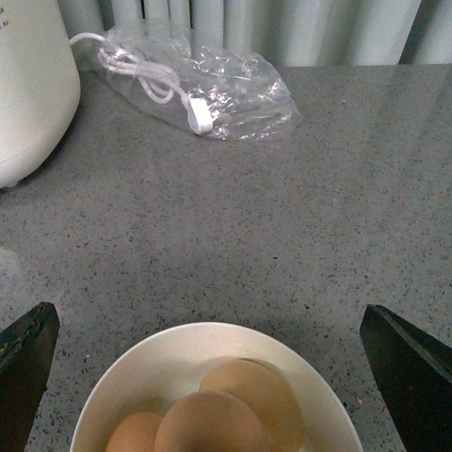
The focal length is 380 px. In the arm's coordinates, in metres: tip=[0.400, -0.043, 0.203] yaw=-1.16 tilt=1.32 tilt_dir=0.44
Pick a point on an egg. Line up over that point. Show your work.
Egg: pixel (211, 421)
Going straight down, the gripper lands at: (205, 385)
Offset right in the image ≈ 0.002 m
Offset up in the image ≈ -0.012 m
Image right, in the arm's axes = (cos(yaw), sin(yaw)) = (cos(-1.16), sin(-1.16)) = (0.399, -0.917)
Image up, in the arm's axes = (-sin(yaw), cos(yaw)) = (0.917, 0.399)
Move = offset right * image right + offset up * image up = 0.002 * (0.399, -0.917) + (-0.012) * (0.917, 0.399) = (-0.010, -0.007) m
New position = tip + move = (0.400, -0.043) + (-0.010, -0.007) = (0.390, -0.050) m
Distance to move = sqrt((-0.010)^2 + (-0.007)^2) = 0.012 m
Already lined up (within 0.02 m)? 0.012 < 0.02, so yes
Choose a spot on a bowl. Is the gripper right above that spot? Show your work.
Bowl: pixel (163, 369)
Going straight down, the gripper lands at: (205, 385)
Offset right in the image ≈ -0.022 m
Offset up in the image ≈ 0.030 m
Image right, in the arm's axes = (cos(yaw), sin(yaw)) = (cos(-1.16), sin(-1.16)) = (0.399, -0.917)
Image up, in the arm's axes = (-sin(yaw), cos(yaw)) = (0.917, 0.399)
Move = offset right * image right + offset up * image up = -0.022 * (0.399, -0.917) + 0.030 * (0.917, 0.399) = (0.019, 0.032) m
New position = tip + move = (0.400, -0.043) + (0.019, 0.032) = (0.419, -0.011) m
Distance to move = sqrt(0.019^2 + 0.032^2) = 0.037 m
Lined up (within 0.02 m)? 0.037 >= 0.02, so no
